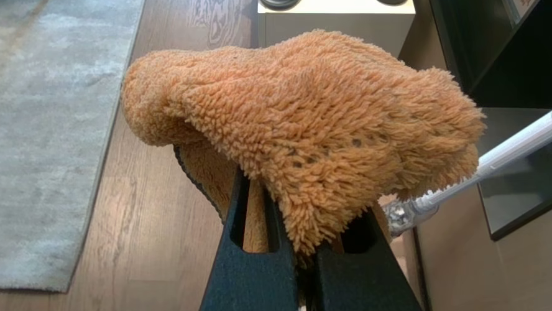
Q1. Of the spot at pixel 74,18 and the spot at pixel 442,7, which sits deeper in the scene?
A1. the spot at pixel 74,18

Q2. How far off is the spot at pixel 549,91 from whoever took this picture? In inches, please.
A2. 33.0 in

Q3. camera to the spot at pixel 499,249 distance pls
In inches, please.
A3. 28.1 in

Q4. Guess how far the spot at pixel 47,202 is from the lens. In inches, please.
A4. 44.3 in

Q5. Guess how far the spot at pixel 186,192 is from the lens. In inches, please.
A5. 46.0 in

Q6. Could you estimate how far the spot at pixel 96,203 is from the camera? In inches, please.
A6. 44.7 in

